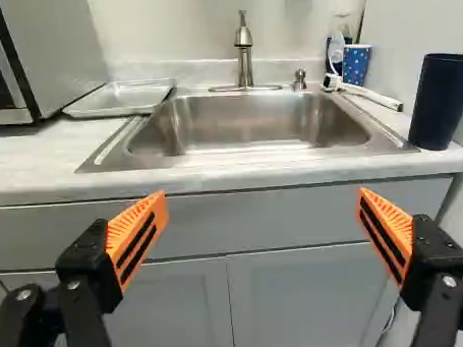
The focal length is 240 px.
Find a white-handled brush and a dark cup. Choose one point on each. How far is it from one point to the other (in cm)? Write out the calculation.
White-handled brush: at (333, 82), depth ≈ 80.6 cm
Dark cup: at (450, 74), depth ≈ 39.6 cm
Offset in the image plane ≈ 10.8 cm
Depth offset = 80.6 − 39.6 = 41.0 cm
Straight-line distance = √(offset in the image plane² + depth offset²) = √(10.8² + 41.0²) = 42.4 cm
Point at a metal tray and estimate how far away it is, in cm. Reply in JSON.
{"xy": [124, 98], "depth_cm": 77.9}
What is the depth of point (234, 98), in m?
0.826
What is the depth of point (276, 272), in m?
0.538
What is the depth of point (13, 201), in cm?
38.7
